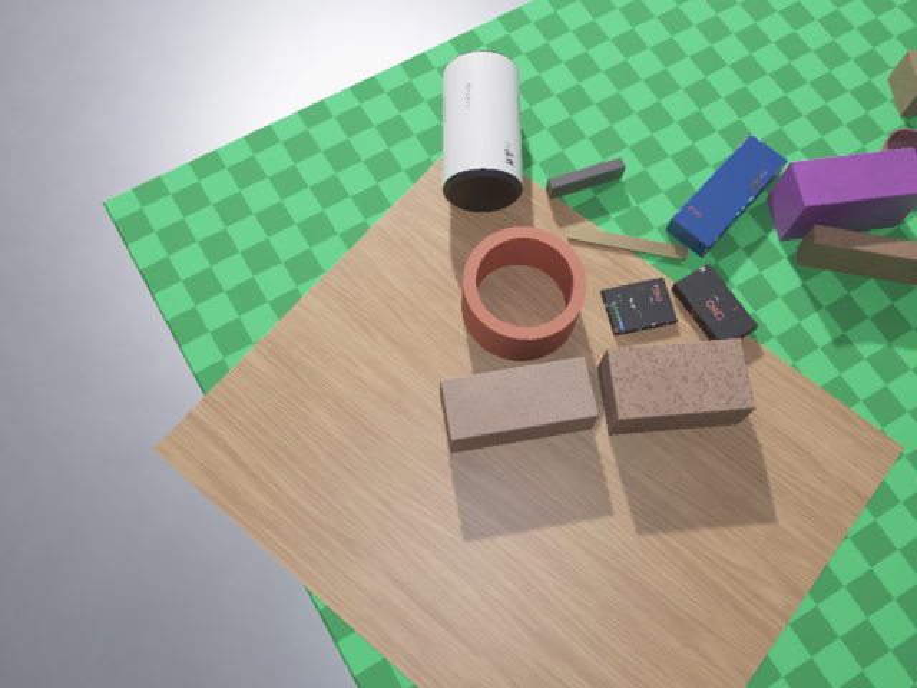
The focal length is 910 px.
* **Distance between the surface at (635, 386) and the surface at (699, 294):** 115 millimeters
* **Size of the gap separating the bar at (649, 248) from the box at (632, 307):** 22 millimeters
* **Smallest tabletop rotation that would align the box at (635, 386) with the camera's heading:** 81°
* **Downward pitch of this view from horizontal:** 69°
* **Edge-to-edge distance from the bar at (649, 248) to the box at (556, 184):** 29 millimeters
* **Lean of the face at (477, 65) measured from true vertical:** 82°
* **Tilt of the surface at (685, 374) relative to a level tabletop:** 0°
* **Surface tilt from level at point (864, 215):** 90°
